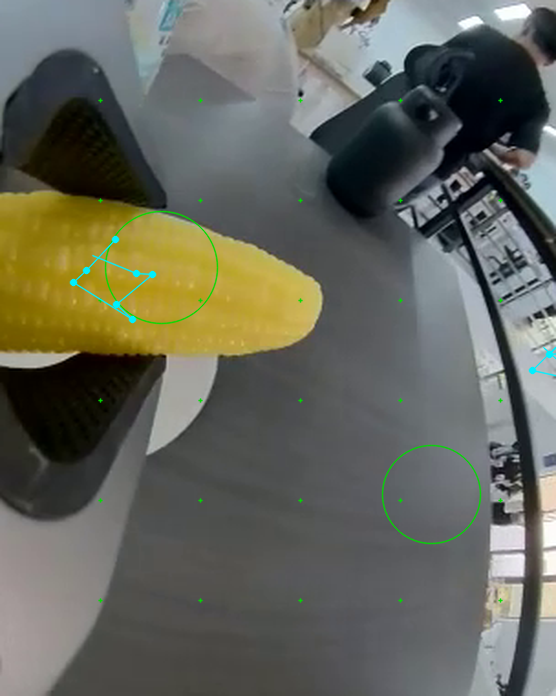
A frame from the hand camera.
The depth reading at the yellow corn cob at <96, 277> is eighty-one millimetres.
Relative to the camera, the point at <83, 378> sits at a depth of ninety-three millimetres.
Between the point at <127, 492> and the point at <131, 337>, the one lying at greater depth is the point at <131, 337>.
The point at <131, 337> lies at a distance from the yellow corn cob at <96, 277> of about twenty-five millimetres.
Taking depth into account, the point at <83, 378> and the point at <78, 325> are twenty millimetres apart.
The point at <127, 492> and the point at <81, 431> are twenty-two millimetres apart.
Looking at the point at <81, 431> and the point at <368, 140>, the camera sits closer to the point at <81, 431>.
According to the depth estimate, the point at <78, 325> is eighty-six millimetres from the camera.
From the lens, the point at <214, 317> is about one hundred three millimetres away.
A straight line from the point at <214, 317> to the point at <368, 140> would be four hundred eleven millimetres long.
